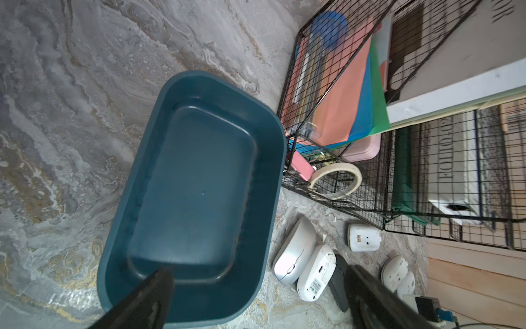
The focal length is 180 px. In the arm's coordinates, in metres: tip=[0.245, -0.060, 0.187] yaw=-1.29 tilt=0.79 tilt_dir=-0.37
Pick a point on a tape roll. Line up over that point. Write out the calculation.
Tape roll: pixel (342, 166)
Where the gripper would land: (189, 225)
Gap right in the picture ≈ 0.214 m
Gap up in the picture ≈ 0.079 m
Picture right, in the arm's axes = (cos(yaw), sin(yaw)) = (cos(-1.29), sin(-1.29)) = (0.277, -0.961)
Picture up, in the arm's axes = (-sin(yaw), cos(yaw)) = (0.961, 0.277)
Move = gap right × picture right + gap up × picture up = 0.214 × (0.277, -0.961) + 0.079 × (0.961, 0.277) = (0.135, -0.184) m
Goal = tip + move = (0.245, -0.060) + (0.135, -0.184) = (0.380, -0.244) m
Length of the move = √(0.135² + (-0.184)²) = 0.228 m
Lined up before moving (within 0.02 m)? 0.228 ≥ 0.02, so no
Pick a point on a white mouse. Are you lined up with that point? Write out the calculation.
White mouse: pixel (316, 274)
Where the gripper would land: (189, 225)
Gap right in the picture ≈ 0.203 m
Gap up in the picture ≈ -0.089 m
Picture right, in the arm's axes = (cos(yaw), sin(yaw)) = (cos(-1.29), sin(-1.29)) = (0.277, -0.961)
Picture up, in the arm's axes = (-sin(yaw), cos(yaw)) = (0.961, 0.277)
Move = gap right × picture right + gap up × picture up = 0.203 × (0.277, -0.961) + (-0.089) × (0.961, 0.277) = (-0.029, -0.220) m
Goal = tip + move = (0.245, -0.060) + (-0.029, -0.220) = (0.216, -0.280) m
Length of the move = √((-0.029)² + (-0.220)²) = 0.222 m
Lined up (within 0.02 m)? 0.222 ≥ 0.02, so no
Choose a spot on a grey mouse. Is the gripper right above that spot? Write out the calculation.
Grey mouse: pixel (294, 252)
Where the gripper would land: (189, 225)
Gap right in the picture ≈ 0.162 m
Gap up in the picture ≈ -0.051 m
Picture right, in the arm's axes = (cos(yaw), sin(yaw)) = (cos(-1.29), sin(-1.29)) = (0.277, -0.961)
Picture up, in the arm's axes = (-sin(yaw), cos(yaw)) = (0.961, 0.277)
Move = gap right × picture right + gap up × picture up = 0.162 × (0.277, -0.961) + (-0.051) × (0.961, 0.277) = (-0.004, -0.170) m
Goal = tip + move = (0.245, -0.060) + (-0.004, -0.170) = (0.241, -0.230) m
Length of the move = √((-0.004)² + (-0.170)²) = 0.170 m
Lined up (within 0.02 m)? 0.170 ≥ 0.02, so no
